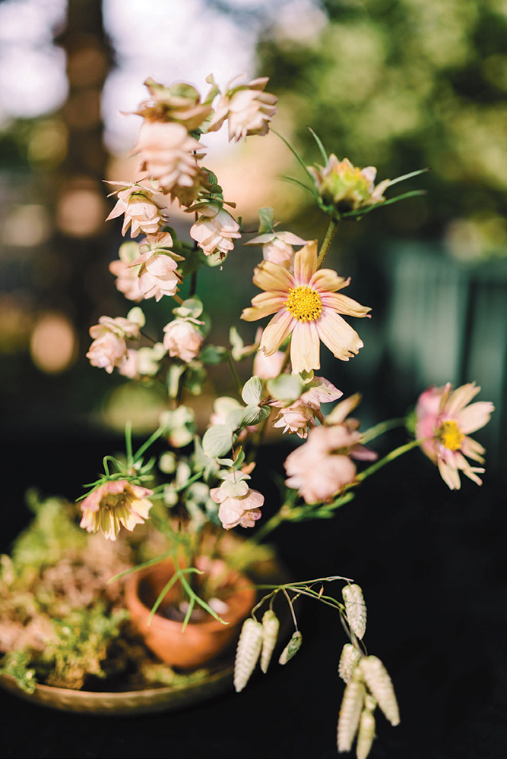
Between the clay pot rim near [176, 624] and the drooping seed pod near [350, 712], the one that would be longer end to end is the clay pot rim.
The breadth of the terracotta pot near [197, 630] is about 6.4 cm.
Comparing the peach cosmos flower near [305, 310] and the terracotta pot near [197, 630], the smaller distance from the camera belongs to the peach cosmos flower.
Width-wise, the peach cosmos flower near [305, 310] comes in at 5.5 cm.
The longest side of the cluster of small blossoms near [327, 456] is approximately 4.3 cm.
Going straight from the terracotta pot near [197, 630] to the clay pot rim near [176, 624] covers 1.2 cm.
